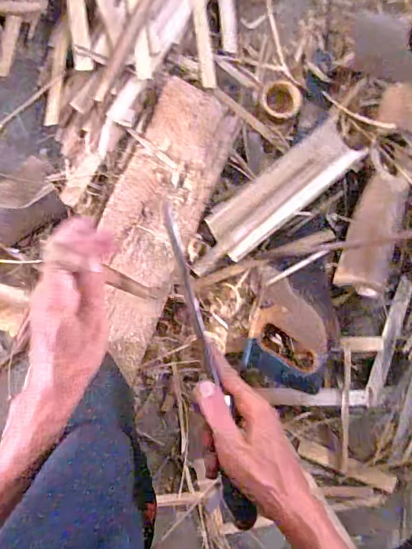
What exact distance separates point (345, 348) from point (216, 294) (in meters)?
0.20

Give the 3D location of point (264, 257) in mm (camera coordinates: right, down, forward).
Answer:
(81, -24, 575)

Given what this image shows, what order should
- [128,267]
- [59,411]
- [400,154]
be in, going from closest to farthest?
[59,411] → [128,267] → [400,154]

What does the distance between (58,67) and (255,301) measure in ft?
1.40

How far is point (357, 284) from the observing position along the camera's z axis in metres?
0.59

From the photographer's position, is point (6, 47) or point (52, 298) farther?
point (6, 47)

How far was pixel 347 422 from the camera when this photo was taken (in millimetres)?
582

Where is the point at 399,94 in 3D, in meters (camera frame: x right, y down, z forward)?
(0.284, -0.264, 0.611)

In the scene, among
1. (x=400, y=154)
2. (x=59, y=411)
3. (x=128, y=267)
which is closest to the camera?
(x=59, y=411)

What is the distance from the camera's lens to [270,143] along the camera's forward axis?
2.019ft

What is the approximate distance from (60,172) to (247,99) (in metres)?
0.29

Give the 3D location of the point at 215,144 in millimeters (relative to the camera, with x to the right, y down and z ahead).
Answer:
(13, -174, 560)

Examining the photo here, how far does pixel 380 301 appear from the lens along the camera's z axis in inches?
23.82

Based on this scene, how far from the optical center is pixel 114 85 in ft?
1.85

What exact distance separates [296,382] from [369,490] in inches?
7.41

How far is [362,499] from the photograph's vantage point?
0.58m

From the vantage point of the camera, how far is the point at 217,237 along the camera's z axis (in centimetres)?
57.6

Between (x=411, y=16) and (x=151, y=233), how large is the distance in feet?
1.79

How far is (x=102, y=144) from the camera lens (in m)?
0.56

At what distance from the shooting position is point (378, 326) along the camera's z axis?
1.982 ft

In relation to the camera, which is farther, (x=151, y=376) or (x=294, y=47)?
(x=294, y=47)

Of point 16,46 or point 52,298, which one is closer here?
point 52,298

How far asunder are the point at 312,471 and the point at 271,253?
0.31m
